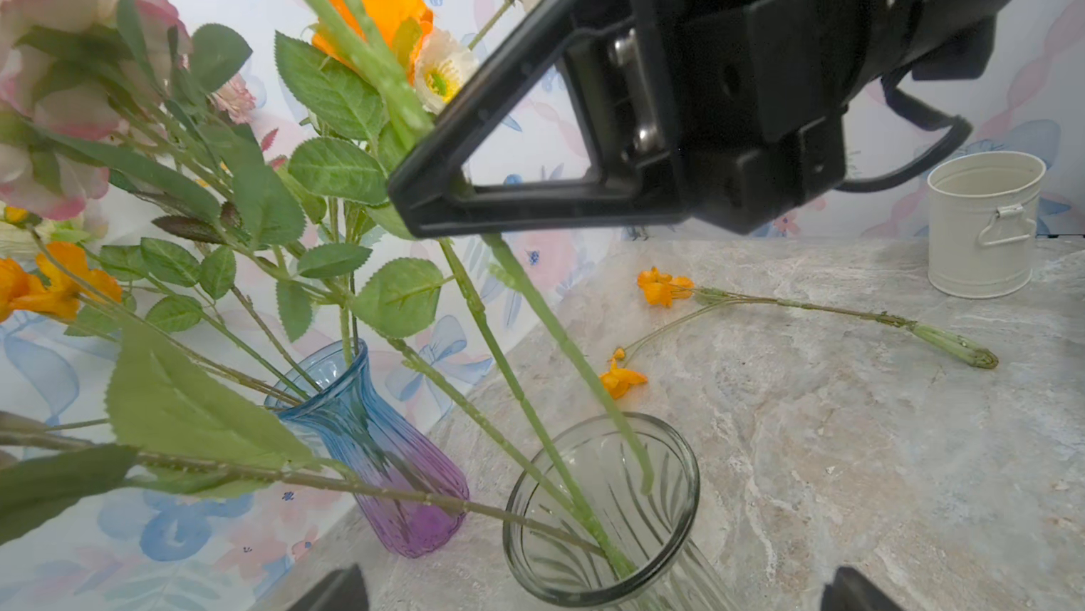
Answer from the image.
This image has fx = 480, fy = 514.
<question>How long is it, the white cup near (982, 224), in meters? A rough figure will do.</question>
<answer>I'd put the white cup near (982, 224) at 0.15 meters.</answer>
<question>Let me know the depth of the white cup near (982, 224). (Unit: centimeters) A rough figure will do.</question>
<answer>47 centimeters from the camera.</answer>
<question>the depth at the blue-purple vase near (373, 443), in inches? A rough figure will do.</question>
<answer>Maybe 19 inches.</answer>
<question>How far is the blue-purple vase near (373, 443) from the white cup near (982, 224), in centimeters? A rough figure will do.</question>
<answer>Roughly 64 centimeters.</answer>
